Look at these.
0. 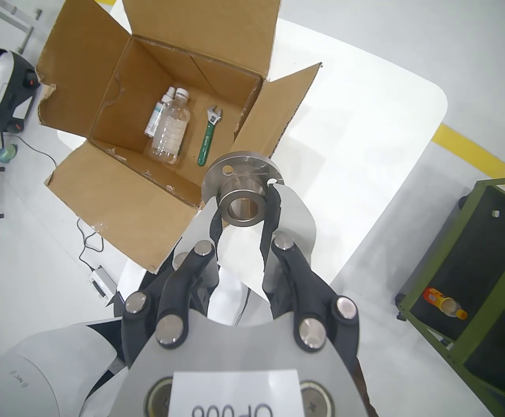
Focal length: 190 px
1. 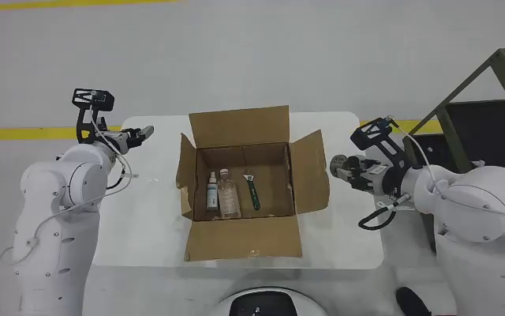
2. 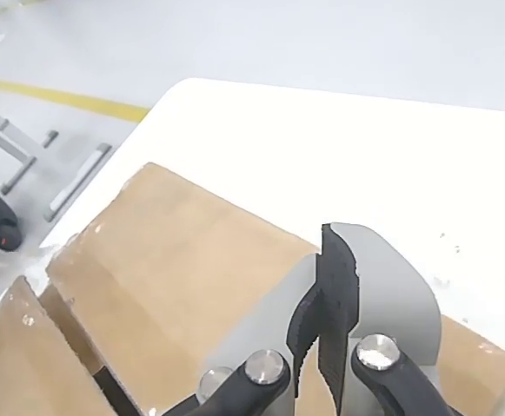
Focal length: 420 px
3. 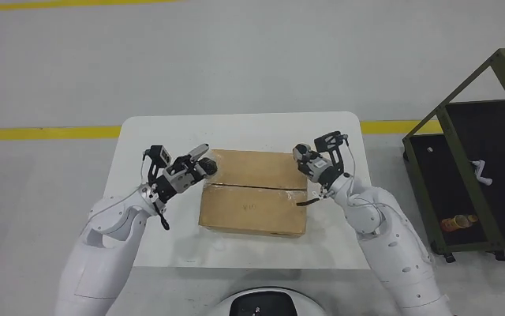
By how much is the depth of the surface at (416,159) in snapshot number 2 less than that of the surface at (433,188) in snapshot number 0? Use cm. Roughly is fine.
49cm
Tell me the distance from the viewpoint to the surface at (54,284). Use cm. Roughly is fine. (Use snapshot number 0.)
~142cm
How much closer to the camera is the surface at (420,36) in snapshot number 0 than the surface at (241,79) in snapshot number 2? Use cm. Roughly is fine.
106cm
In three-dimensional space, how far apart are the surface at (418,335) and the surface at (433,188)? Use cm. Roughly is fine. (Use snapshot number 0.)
~77cm
